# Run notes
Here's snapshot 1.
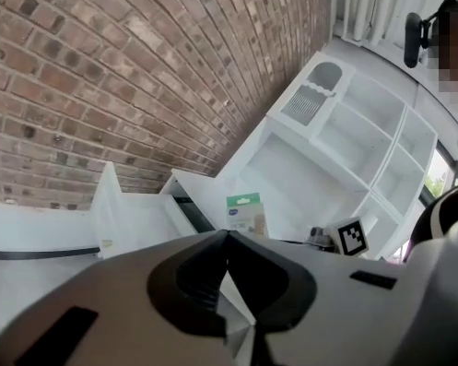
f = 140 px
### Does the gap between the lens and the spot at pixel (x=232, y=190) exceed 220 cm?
No

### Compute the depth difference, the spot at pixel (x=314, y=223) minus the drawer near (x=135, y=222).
40.5 cm

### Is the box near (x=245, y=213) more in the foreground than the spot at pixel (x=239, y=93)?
Yes

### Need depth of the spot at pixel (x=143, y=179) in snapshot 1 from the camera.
63.0 cm

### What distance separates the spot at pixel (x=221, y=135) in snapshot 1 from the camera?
82.5 cm

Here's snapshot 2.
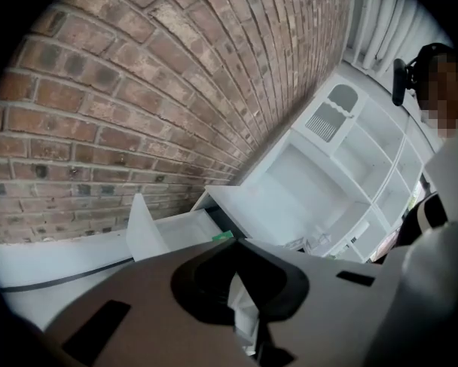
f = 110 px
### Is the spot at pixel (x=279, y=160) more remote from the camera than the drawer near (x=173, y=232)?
Yes

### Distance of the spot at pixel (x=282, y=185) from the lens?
88.6 cm

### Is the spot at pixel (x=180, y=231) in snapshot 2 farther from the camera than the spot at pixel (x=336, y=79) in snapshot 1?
No

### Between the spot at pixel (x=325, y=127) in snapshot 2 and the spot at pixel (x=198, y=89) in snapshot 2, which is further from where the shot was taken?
The spot at pixel (x=325, y=127) in snapshot 2

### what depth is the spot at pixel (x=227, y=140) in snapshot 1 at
91.5 cm

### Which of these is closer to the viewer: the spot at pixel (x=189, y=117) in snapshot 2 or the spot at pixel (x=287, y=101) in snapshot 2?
The spot at pixel (x=189, y=117) in snapshot 2

